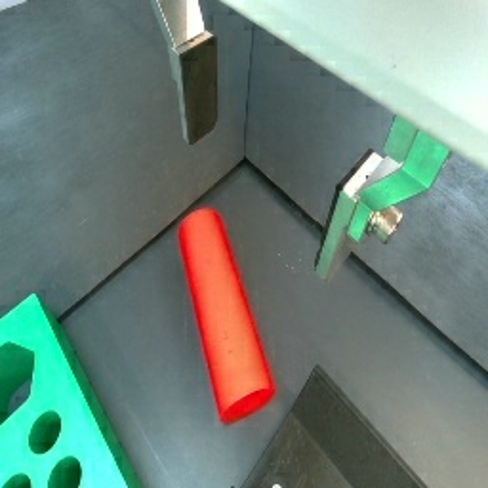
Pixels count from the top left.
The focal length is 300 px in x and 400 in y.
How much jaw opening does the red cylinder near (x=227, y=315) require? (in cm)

5 centimeters

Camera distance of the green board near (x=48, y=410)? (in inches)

9 inches

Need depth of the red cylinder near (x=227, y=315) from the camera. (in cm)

26 centimeters

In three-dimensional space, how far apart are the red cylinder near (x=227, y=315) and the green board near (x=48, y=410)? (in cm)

15 centimeters

